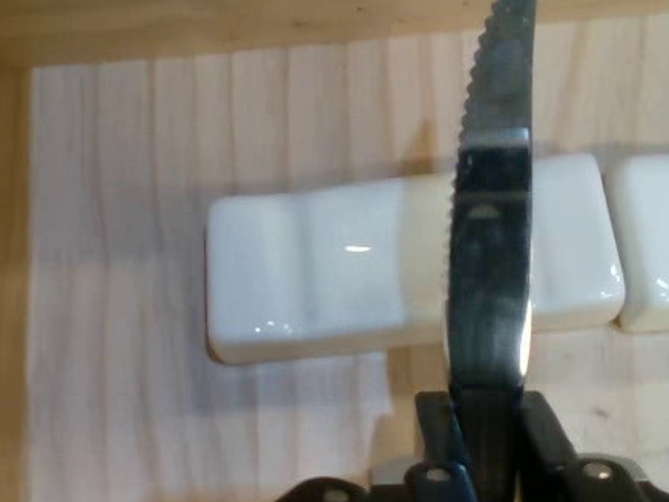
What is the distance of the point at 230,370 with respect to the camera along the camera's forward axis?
25.3cm

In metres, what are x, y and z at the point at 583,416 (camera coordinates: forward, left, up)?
(0.245, -0.065, -0.044)

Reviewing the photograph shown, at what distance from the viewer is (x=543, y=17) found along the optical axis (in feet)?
0.881

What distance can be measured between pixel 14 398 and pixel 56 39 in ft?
0.333

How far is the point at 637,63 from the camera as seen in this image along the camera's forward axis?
26.8 cm

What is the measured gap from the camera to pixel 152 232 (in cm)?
26.6

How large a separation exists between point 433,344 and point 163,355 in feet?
0.244

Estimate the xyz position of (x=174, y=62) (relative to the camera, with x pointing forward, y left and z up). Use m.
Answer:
(0.278, 0.048, 0.056)

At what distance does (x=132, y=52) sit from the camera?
27.5 cm

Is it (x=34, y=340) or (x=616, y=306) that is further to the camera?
(x=34, y=340)

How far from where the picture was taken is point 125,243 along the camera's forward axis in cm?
26.6

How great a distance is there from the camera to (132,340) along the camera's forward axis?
25.8 centimetres

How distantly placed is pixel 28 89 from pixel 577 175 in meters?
0.161

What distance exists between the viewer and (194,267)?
0.262 m

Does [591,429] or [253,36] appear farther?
[253,36]

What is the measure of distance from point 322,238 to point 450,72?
6.8cm

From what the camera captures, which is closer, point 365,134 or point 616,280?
point 616,280

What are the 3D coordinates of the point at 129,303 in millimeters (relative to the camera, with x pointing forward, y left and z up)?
(261, 58, -15)

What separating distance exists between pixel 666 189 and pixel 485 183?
0.326 ft

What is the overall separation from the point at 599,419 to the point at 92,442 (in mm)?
135

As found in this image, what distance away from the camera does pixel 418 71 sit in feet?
0.896
